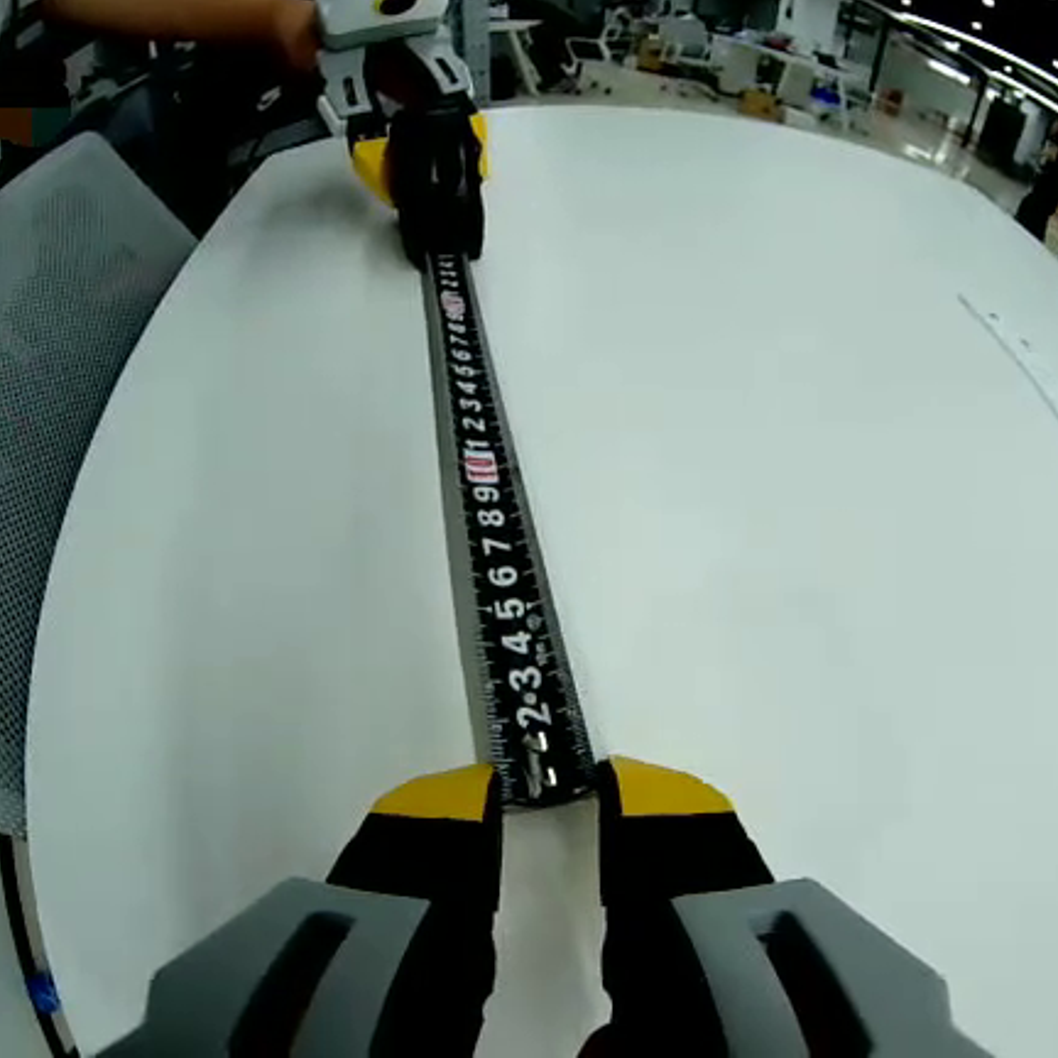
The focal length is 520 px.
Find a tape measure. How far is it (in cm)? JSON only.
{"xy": [510, 635], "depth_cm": 13.5}
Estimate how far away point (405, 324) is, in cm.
21.7
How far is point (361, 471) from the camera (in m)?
0.173
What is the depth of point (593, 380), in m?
0.197
